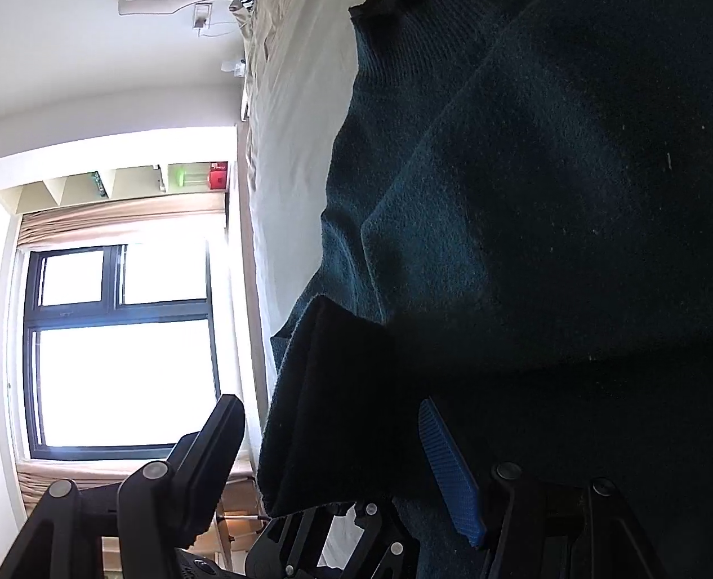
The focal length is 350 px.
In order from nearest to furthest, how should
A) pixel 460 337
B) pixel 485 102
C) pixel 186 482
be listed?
1. pixel 186 482
2. pixel 485 102
3. pixel 460 337

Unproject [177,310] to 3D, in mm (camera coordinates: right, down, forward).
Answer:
(-1308, 138, 2328)

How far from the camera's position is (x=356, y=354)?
0.540 ft

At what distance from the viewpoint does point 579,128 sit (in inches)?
3.02

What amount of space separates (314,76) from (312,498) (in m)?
0.362

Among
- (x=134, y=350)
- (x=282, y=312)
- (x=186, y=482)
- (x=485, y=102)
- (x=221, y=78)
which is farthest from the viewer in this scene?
(x=134, y=350)

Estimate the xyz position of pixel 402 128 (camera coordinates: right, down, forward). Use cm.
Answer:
(2.4, -8.1, 16.3)

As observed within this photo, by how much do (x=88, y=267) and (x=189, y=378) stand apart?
3.958 ft

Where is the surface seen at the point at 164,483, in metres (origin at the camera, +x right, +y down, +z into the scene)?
(-0.044, 0.045, 0.063)

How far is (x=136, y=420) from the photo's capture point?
201.8 centimetres

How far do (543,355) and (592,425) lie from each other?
0.029 m

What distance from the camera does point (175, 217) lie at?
2.255 metres

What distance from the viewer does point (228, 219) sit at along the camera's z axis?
2.169m

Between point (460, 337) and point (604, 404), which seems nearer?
point (604, 404)

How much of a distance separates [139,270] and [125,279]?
0.130 metres

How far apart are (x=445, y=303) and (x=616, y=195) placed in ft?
0.287

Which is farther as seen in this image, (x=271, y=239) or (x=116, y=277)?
(x=116, y=277)

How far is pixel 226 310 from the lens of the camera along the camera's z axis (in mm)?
2324

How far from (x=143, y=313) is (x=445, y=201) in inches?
103.27

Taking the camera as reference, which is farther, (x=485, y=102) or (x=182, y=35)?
(x=182, y=35)

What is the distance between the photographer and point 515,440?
0.369ft

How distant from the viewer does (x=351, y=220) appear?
0.231 meters

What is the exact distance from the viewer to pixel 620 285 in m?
0.074
